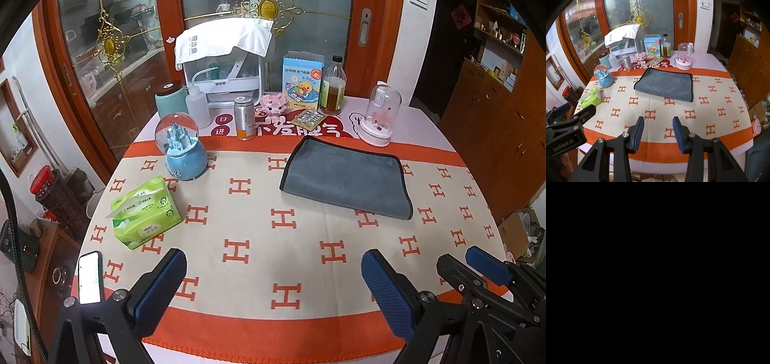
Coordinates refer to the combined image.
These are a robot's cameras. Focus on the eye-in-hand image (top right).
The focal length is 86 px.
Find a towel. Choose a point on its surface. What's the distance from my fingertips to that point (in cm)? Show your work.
Where the fingertips would meet: at (658, 119), depth ≈ 12.9 cm
Towel: at (665, 85), depth ≈ 43.6 cm
Ahead = object depth − fingertip depth = 43.6 − 12.9 = 30.7 cm
Right of the fingertips ≈ 3.4 cm
Down from the fingertips ≈ -9.1 cm
Straight-line distance = √(ahead² + right² + down²) = √(30.7² + 3.4² + (-9.1)²) = 32.2 cm
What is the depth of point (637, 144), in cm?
7.8
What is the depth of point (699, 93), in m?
0.408
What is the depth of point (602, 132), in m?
0.312
